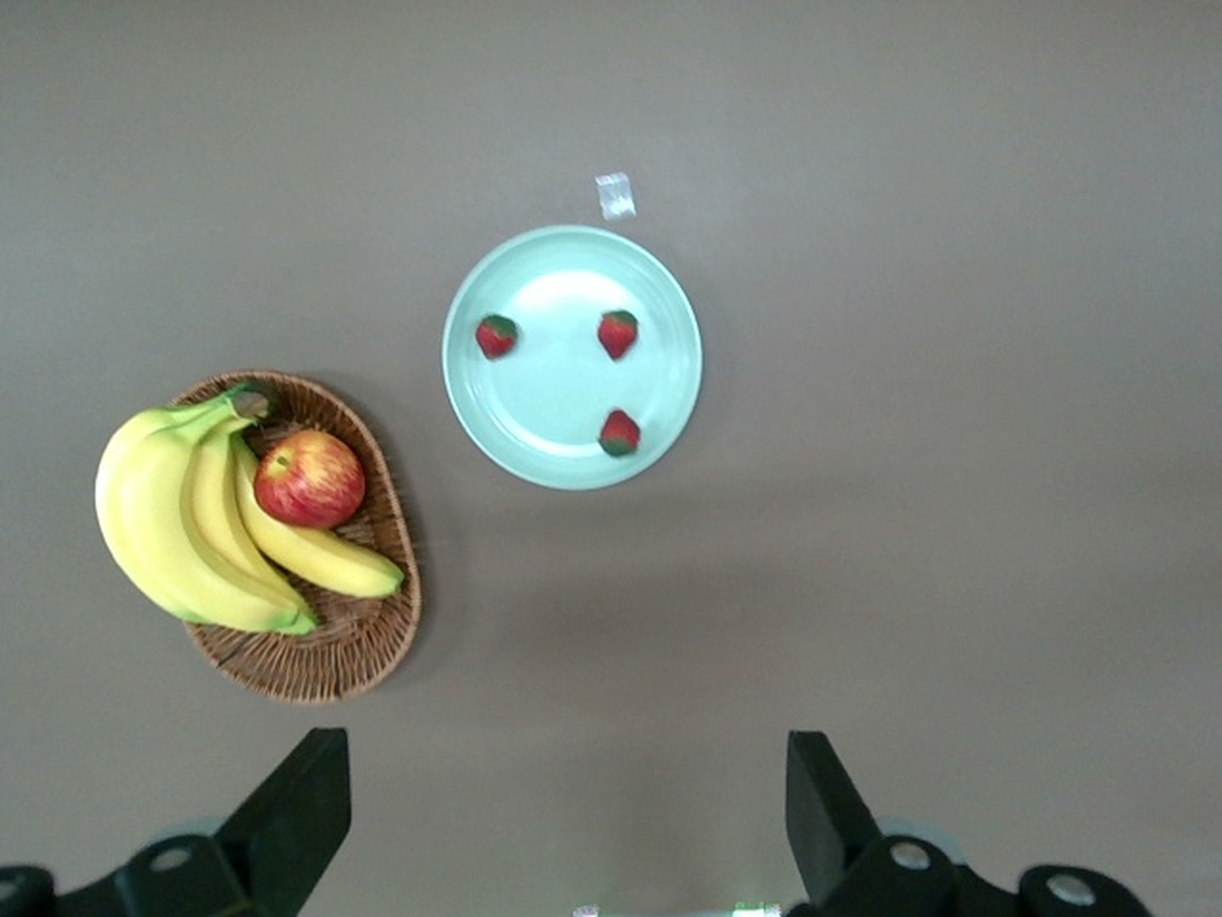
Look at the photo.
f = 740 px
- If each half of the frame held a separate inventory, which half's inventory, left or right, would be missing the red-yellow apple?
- Right.
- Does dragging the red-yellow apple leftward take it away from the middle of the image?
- Yes.
